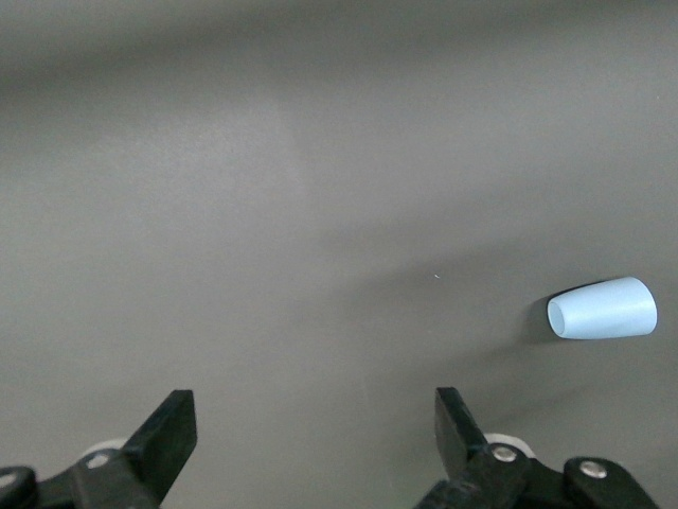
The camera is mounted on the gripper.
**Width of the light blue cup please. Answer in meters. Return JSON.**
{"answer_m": 0.070}

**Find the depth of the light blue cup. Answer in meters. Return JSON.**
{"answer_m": 0.512}

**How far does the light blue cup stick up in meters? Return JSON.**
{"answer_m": 0.074}

